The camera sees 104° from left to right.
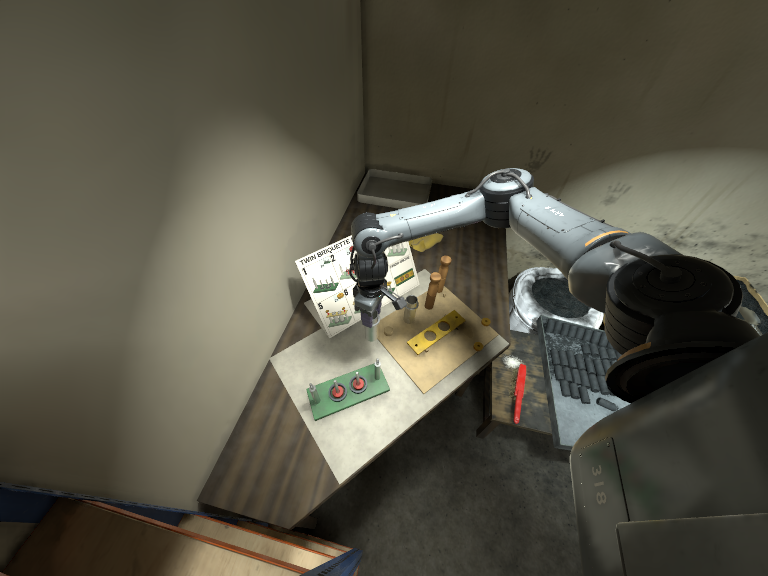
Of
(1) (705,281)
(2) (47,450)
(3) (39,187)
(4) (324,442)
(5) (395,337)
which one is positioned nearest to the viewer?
(1) (705,281)

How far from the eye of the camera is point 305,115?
952 millimetres

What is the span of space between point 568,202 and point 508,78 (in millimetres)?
726

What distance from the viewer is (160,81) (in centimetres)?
47.4

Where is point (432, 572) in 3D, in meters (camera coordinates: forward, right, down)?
(1.291, 0.206, 1.210)

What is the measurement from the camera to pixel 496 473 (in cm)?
153.0

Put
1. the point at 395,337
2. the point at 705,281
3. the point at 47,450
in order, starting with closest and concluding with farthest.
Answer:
1. the point at 705,281
2. the point at 47,450
3. the point at 395,337

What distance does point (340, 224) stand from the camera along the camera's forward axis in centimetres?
146.7

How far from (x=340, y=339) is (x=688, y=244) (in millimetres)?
1973

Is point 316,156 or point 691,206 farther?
point 691,206

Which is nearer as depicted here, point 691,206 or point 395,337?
point 395,337

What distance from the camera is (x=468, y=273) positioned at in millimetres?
1282

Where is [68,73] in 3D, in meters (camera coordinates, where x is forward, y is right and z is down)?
(0.362, -0.376, -0.256)

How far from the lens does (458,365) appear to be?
1006mm

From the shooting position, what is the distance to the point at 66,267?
0.40 meters

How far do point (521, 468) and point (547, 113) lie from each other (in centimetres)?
171.2

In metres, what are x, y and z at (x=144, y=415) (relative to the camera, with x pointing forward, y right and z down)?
(0.565, -0.446, 0.237)

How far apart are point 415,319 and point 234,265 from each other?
0.63 m

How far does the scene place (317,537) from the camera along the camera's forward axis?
1355 millimetres

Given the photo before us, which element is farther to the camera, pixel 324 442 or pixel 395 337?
pixel 395 337

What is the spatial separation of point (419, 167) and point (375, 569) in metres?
1.92

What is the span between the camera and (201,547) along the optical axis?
40.6cm

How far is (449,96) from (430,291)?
96.2 centimetres
